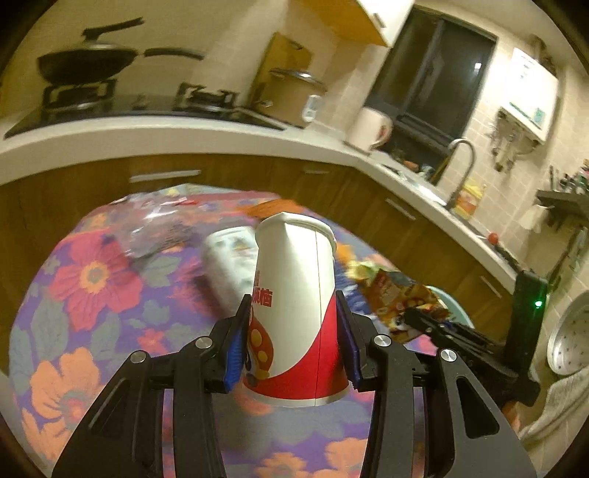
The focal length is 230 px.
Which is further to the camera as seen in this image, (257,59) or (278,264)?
(257,59)

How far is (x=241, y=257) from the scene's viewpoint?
0.21 metres

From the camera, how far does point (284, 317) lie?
84 millimetres

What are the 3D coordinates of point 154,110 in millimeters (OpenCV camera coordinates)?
(-287, -272, 336)

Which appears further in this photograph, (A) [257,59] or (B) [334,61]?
(B) [334,61]

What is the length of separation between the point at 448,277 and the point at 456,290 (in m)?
0.07

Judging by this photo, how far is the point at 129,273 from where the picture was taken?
206 mm

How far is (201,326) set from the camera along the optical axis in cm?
20.0

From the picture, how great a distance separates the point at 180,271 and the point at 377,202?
82.5cm

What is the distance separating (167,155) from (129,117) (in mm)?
116

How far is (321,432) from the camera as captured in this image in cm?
15.1

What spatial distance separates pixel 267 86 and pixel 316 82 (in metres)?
0.21

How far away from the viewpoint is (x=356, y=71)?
1.05 meters

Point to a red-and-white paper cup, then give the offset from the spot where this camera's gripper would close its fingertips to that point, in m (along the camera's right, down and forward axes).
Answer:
(295, 309), offset (0.000, -0.009, -0.045)

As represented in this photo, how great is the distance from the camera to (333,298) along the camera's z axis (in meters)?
0.10

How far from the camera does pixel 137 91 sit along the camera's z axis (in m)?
0.55

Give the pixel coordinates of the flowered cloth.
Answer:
[92, 279]

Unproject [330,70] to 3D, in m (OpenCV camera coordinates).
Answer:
(0.228, -1.107, 1.122)

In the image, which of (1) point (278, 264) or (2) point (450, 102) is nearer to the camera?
(1) point (278, 264)
